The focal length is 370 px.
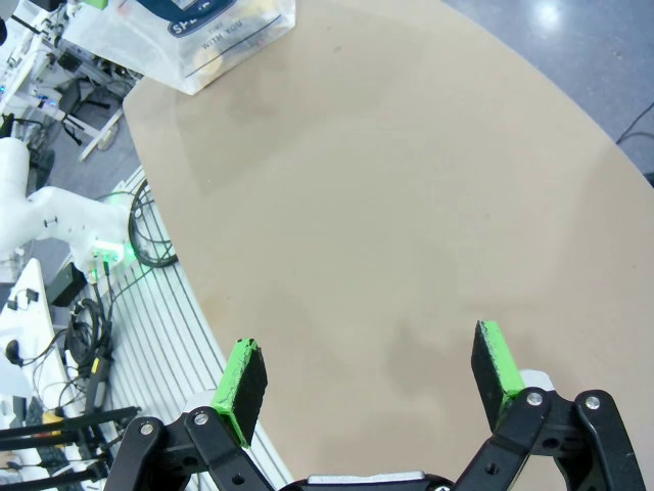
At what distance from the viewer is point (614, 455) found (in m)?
0.054
